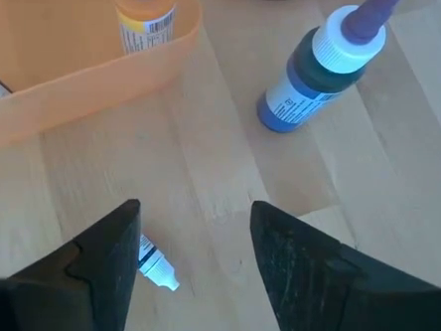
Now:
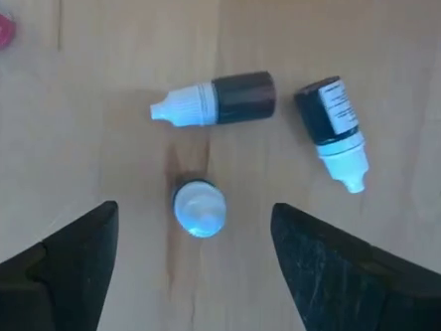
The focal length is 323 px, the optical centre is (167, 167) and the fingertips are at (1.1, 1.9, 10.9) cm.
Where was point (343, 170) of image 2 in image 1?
[160, 277]
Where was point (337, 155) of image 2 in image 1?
[150, 269]
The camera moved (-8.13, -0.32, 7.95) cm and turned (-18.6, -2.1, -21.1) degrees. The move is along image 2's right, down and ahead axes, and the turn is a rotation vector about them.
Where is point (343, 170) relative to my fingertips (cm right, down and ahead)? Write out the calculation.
Same point in image 1: (160, 277)
Lens distortion: small
With the camera's turn undone = (160, 277) rotated by (18.6, 2.1, 21.1) degrees = (153, 163)
Disparity in x = 153 - 343 = -190 px
Pixels from centre = 153 - 167 = -14 px
Depth = (focal length * move right - pixels from centre * move ahead) / disparity = (323 * (-8.13) - (-14) * 7.95) / (-190) = (-2625.99 - (-111.3)) / (-190) = -2514.69 / (-190) = 13.2 cm
Right of the camera = (x - centre x) * depth / focal length = (343 - 167) * 13.2 / 323 = 7.2 cm
Down from the camera = (y - centre y) * depth / focal length = (170 - 167) * 13.2 / 323 = 0.1 cm
From the fingertips = (right, down, depth) - fingertips = (7.2, 0.1, 13.2) - (1.1, 1.9, 10.9) = (6.1, -1.8, 2.3) cm
Between the fingers? no
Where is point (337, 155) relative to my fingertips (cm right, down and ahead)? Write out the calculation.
Same point in image 1: (150, 269)
Lens distortion: small
With the camera's turn undone = (150, 269) rotated by (18.6, 2.1, 21.1) degrees = (147, 153)
Disparity in x = 147 - 337 = -190 px
Pixels from centre = 147 - 167 = -20 px
Depth = (focal length * move right - pixels from centre * move ahead) / disparity = (323 * (-8.13) - (-20) * 7.95) / (-190) = (-2625.99 - (-159)) / (-190) = -2466.99 / (-190) = 13.0 cm
Right of the camera = (x - centre x) * depth / focal length = (337 - 167) * 13.0 / 323 = 6.8 cm
Down from the camera = (y - centre y) * depth / focal length = (155 - 167) * 13.0 / 323 = -0.5 cm
From the fingertips = (right, down, depth) - fingertips = (6.8, -0.5, 13.0) - (1.1, 1.9, 10.9) = (5.7, -2.4, 2.1) cm
Between the fingers? no
